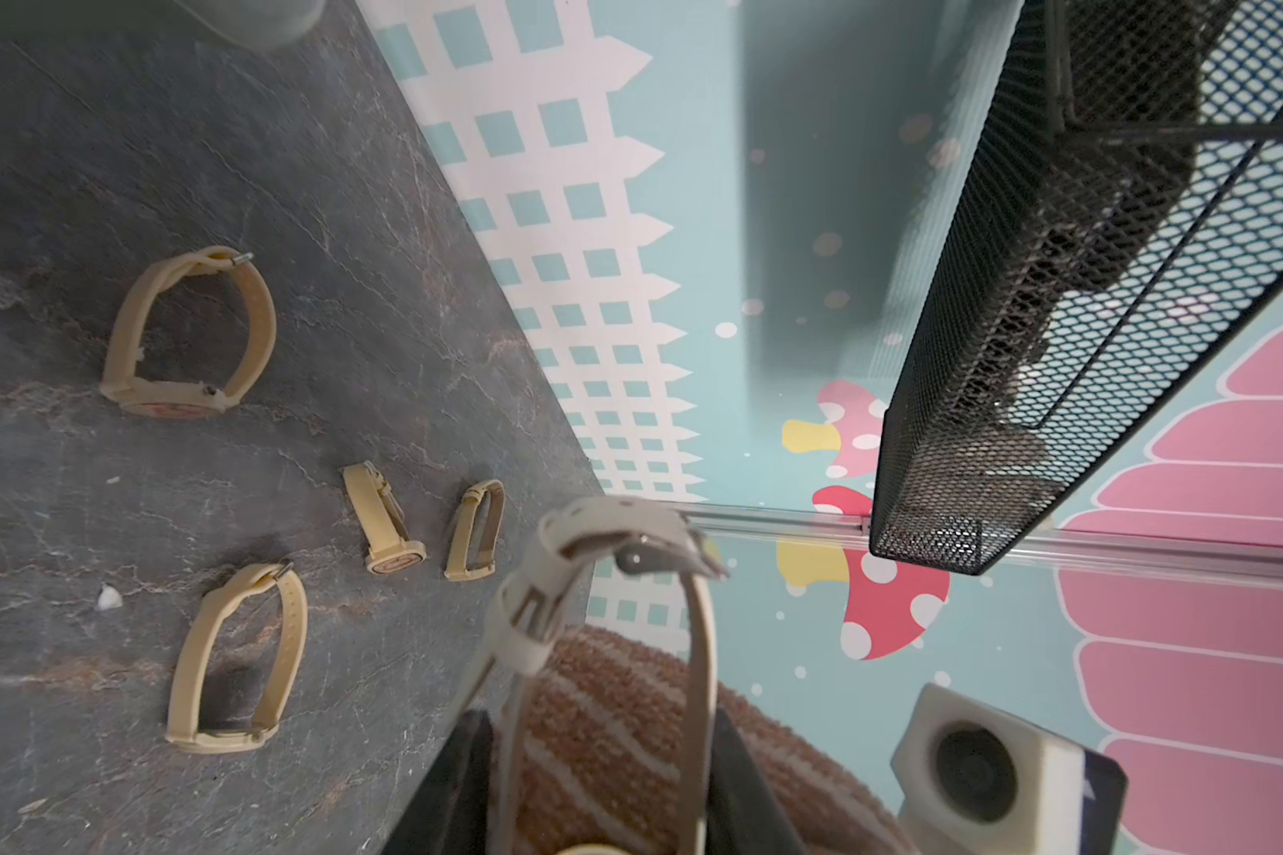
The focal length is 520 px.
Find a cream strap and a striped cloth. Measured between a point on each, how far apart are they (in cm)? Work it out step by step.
Cream strap: pixel (254, 578), depth ≈ 23.4 cm
Striped cloth: pixel (599, 779), depth ≈ 6.8 cm
Offset in the image plane ≈ 15.5 cm
Depth offset = 23.4 - 6.8 = 16.6 cm
Total distance = √(offset in the image plane² + depth offset²) = √(15.5² + 16.6²) = 22.7 cm
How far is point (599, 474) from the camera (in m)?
0.83
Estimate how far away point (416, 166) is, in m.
0.35
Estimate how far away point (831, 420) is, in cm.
60.7
